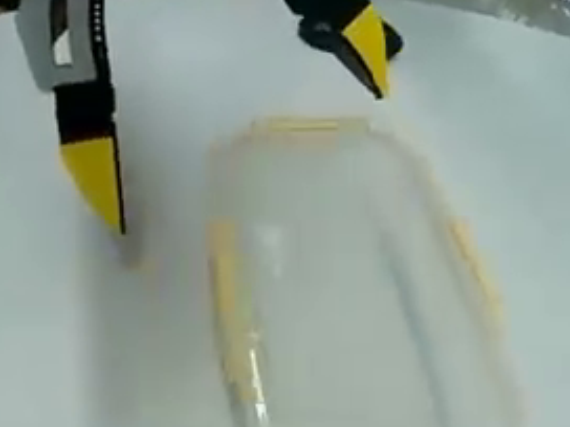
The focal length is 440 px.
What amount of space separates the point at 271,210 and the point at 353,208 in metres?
0.054

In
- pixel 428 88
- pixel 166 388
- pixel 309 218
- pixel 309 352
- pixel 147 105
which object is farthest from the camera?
pixel 428 88

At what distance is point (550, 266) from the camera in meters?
0.286

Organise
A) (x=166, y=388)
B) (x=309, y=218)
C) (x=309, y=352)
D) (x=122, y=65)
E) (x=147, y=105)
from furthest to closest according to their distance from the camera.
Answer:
(x=122, y=65), (x=147, y=105), (x=309, y=218), (x=309, y=352), (x=166, y=388)

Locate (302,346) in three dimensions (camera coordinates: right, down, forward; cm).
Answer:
(1.0, 7.0, 22.5)

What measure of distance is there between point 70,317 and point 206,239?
0.091 metres

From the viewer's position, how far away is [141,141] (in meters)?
0.299

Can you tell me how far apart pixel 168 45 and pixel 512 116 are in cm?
34.0

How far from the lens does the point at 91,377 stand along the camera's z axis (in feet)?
0.644

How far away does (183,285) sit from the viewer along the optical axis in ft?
0.774

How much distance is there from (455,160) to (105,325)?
28.1cm

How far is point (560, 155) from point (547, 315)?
0.196 metres

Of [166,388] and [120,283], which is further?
[120,283]

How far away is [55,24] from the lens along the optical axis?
129 mm

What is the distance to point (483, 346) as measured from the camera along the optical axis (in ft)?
0.784

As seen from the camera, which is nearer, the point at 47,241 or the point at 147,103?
the point at 47,241

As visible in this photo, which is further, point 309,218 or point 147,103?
point 147,103

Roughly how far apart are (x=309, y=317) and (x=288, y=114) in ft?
0.548

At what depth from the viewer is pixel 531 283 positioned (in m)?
0.273

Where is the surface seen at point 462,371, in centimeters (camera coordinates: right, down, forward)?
(10.2, 8.9, 22.7)

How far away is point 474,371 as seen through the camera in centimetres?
22.8

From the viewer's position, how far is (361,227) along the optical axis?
0.915 feet

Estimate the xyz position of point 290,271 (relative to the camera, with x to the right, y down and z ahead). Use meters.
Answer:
(0.003, 0.033, 0.251)
